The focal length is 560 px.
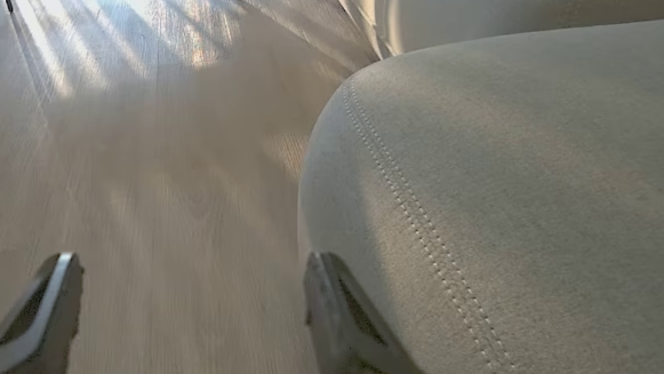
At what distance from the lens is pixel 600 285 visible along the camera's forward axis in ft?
0.951

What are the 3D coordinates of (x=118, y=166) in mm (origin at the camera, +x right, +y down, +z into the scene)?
(-371, -36, 942)

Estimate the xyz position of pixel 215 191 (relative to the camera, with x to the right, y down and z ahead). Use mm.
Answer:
(-185, 8, 896)

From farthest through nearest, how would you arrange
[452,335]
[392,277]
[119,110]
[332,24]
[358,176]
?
[332,24]
[119,110]
[358,176]
[392,277]
[452,335]

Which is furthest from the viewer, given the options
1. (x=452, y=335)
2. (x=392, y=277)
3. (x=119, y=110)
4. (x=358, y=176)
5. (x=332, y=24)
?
(x=332, y=24)

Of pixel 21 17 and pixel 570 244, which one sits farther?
pixel 21 17

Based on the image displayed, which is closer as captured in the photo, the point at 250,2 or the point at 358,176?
the point at 358,176

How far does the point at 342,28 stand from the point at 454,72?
3.245ft

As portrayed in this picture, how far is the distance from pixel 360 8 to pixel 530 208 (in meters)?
0.978

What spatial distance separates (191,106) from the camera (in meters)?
1.105

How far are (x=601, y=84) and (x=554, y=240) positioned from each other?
153 mm

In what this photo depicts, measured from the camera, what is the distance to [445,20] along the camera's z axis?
33.42 inches

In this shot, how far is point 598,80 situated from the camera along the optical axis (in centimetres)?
42.2

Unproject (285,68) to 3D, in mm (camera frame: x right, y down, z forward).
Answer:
(-101, -257, 1231)

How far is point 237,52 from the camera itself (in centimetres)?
130.2

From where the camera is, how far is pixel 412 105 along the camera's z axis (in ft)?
1.416

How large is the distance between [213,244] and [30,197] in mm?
349

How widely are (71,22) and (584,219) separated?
59.41 inches

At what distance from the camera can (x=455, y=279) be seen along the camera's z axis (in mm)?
319

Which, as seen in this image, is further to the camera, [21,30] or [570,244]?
[21,30]

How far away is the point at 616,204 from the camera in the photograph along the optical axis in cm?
32.4

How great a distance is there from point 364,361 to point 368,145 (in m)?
0.345

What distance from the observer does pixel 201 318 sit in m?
0.693
